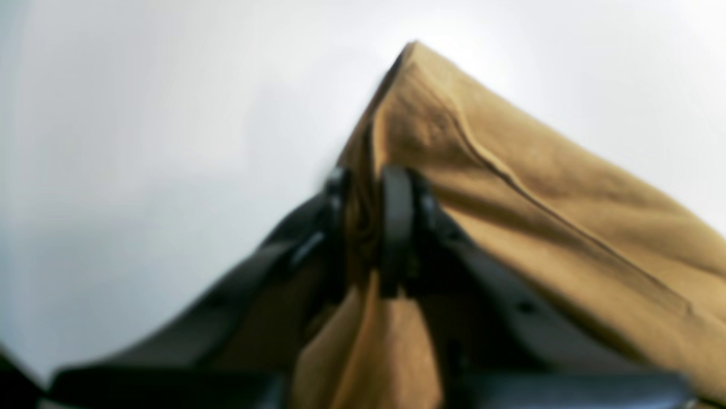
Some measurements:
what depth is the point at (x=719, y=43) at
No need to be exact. about 150 mm
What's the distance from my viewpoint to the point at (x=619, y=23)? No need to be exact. about 138 mm
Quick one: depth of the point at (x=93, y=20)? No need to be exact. about 99 mm
